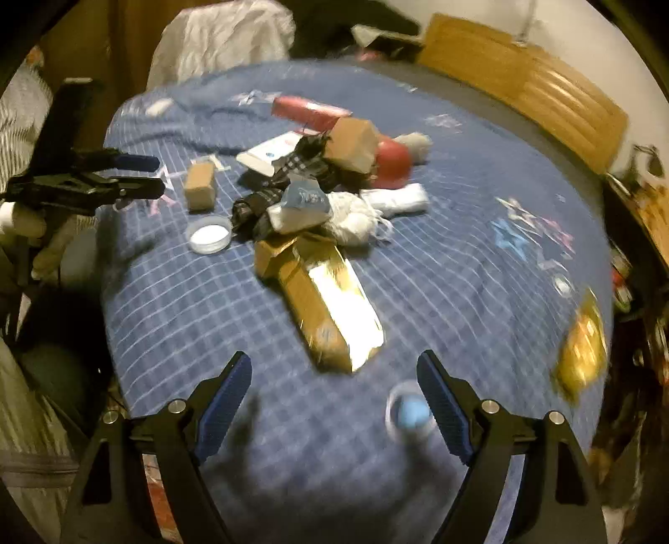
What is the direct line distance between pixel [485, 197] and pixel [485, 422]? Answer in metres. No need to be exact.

0.37

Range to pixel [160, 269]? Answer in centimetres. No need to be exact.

21

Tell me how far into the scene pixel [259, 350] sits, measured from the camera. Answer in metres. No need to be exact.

0.18

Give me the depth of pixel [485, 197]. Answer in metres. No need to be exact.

0.33

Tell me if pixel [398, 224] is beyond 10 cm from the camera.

yes

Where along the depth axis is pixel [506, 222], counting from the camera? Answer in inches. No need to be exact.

12

